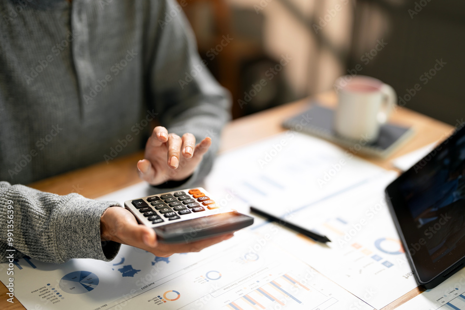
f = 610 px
camera range to the black pen @ (291, 226)	788 millimetres
the dark tablet case @ (329, 134) distance from viewpoint	1043 millimetres
the calculator @ (186, 215) depth estimate	686 millimetres
viewer distance to the spot at pixel (57, 33)	901 millimetres
farther target (the ribbed sleeve cuff @ (83, 230), the white coffee mug @ (362, 107))	the white coffee mug
the spot at pixel (187, 106) distance to camera	1025 millimetres
the spot at pixel (382, 253) depth (from camera)	747 millimetres
